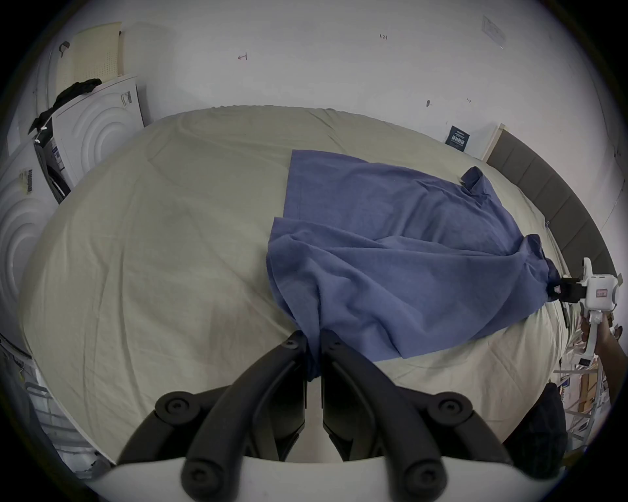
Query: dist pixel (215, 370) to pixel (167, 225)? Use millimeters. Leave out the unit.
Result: 179
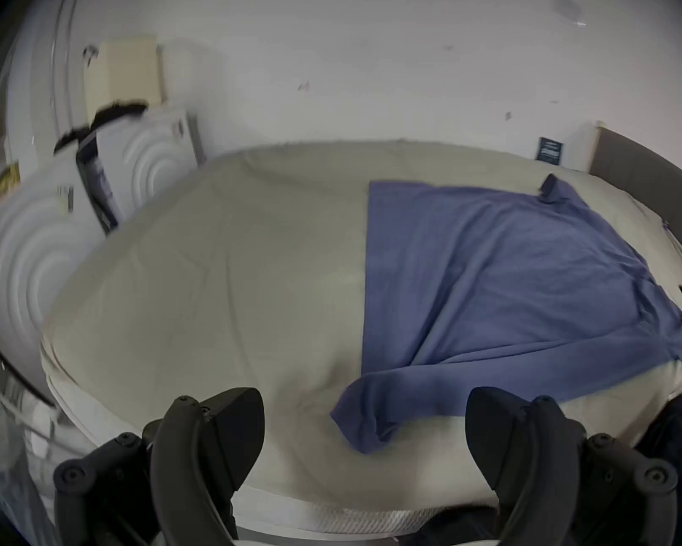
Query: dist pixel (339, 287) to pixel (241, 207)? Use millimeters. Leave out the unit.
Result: 306
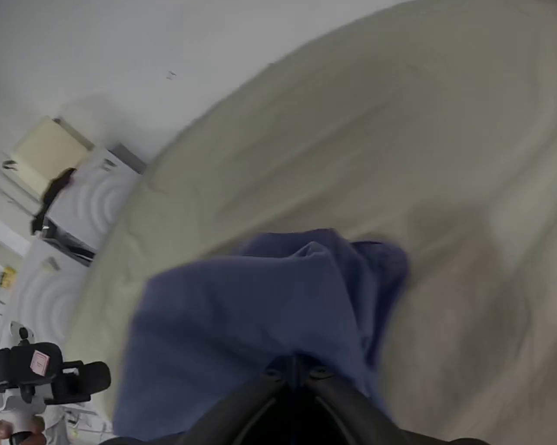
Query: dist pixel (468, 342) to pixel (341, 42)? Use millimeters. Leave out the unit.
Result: 641
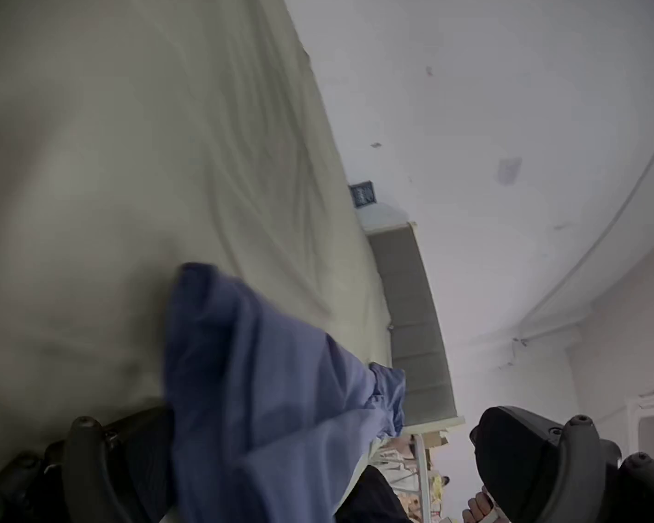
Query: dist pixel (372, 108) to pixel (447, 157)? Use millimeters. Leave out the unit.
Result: 494
